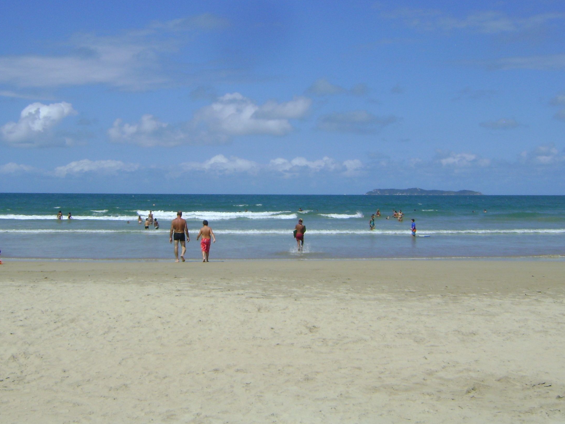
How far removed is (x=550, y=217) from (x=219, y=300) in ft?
160

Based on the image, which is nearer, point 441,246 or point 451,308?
point 451,308

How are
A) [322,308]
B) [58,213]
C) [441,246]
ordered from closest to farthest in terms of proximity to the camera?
[322,308], [441,246], [58,213]

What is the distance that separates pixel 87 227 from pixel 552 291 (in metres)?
30.6

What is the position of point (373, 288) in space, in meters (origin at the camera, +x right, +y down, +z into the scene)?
(1.82, 1.52, 12.16)

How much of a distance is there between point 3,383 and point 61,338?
62.1 inches

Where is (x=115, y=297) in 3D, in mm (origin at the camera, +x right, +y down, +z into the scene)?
(-2853, 1460, 10077)

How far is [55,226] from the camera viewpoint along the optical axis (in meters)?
37.8

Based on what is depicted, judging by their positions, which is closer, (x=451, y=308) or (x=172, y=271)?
(x=451, y=308)

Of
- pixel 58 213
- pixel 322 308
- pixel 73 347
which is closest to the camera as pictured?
pixel 73 347

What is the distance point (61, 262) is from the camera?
17878mm

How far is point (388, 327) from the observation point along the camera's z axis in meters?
8.60

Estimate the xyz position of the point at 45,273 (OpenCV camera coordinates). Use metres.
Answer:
(-5.72, 1.49, 14.15)

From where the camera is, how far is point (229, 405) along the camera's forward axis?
5.57 m

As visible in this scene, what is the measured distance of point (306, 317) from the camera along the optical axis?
9.00 metres

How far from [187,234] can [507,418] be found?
1378cm

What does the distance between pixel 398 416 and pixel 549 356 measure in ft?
9.40

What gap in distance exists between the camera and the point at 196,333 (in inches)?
313

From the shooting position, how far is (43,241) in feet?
85.9

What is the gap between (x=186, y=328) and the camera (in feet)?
26.8

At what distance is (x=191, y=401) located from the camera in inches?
223

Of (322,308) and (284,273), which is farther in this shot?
(284,273)

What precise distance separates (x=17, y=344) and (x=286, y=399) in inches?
142
